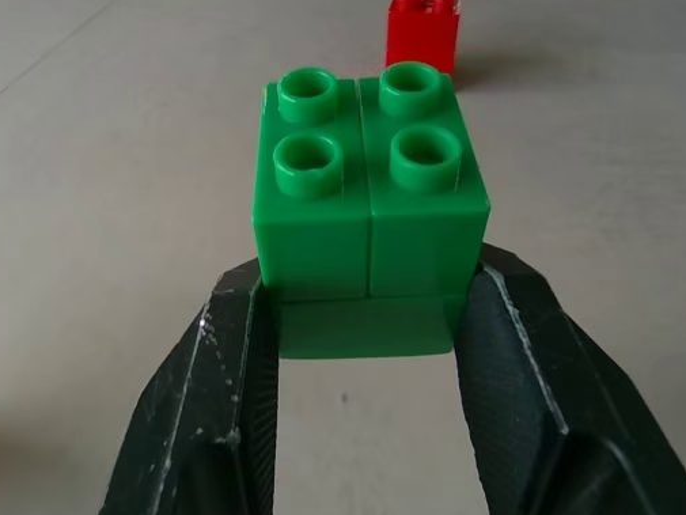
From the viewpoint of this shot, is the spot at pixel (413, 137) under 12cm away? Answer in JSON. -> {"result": true}
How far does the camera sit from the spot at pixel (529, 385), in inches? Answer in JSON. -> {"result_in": 2.5}
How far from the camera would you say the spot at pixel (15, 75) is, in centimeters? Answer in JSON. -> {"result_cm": 25.9}
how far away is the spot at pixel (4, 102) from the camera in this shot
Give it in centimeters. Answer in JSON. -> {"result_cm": 23.9}
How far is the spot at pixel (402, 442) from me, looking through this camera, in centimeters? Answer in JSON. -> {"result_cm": 10.8}
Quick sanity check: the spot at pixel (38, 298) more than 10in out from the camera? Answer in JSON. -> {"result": false}
